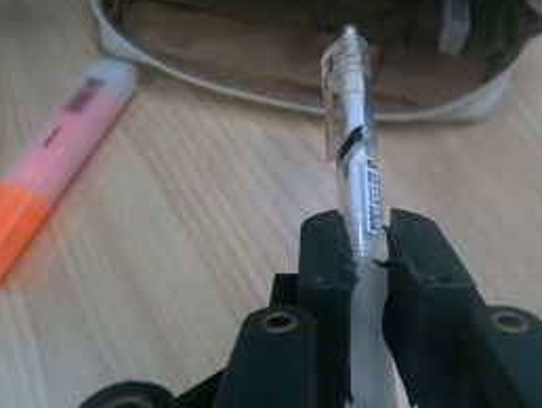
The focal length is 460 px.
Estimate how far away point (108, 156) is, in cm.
21.1
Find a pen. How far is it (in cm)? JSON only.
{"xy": [356, 148], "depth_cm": 11.1}
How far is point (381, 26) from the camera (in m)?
0.23
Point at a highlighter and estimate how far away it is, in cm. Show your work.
Location: (32, 175)
Opposite edges: (20, 155), (64, 190)
Size in the image = sqrt((64 - 20)^2 + (190 - 155)^2) = 56 px
Real size: about 2.3 cm
Distance from the camera = focal length * real size / size in the image = 460 * 2.3 / 56 = 18.9 cm
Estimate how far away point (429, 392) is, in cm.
7.4
